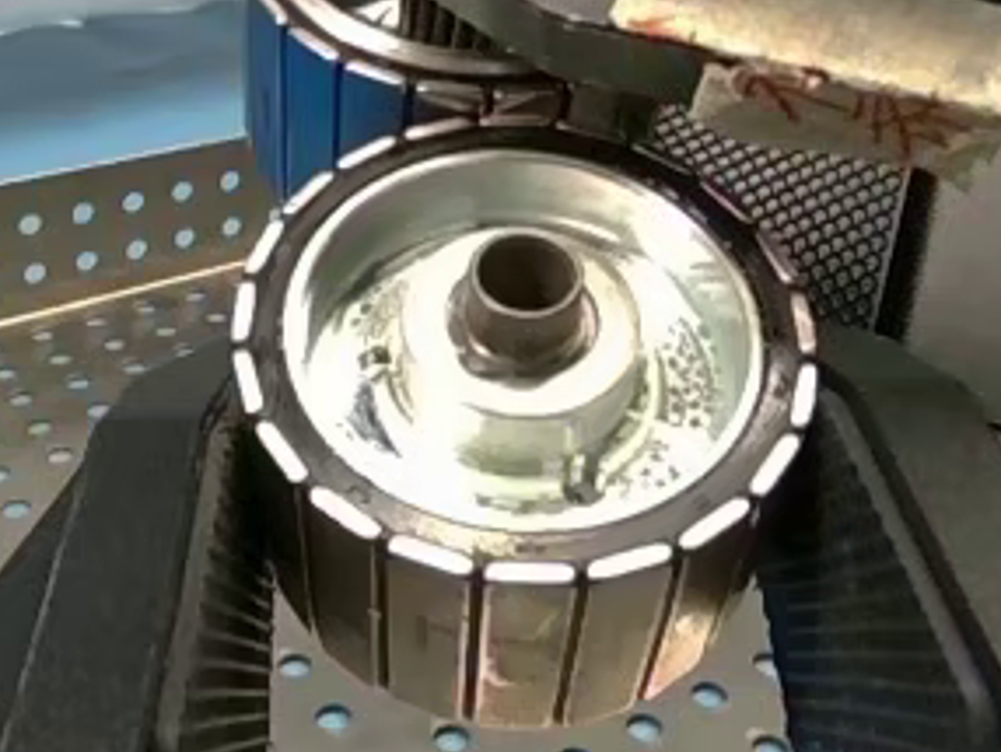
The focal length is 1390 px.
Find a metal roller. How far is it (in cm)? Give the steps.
Pixel: (526, 379)
Edges: (389, 686), (610, 142)
Apparent size = sqrt((610 - 389)^2 + (686 - 142)^2) = 587 px
Real size ≈ 3.7 cm
Depth = focal length * real size / apparent size = 1390 * 3.7 / 587 = 8.8 cm
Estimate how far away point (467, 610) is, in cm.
7.7
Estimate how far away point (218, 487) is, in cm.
7.9
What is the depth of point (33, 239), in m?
0.393
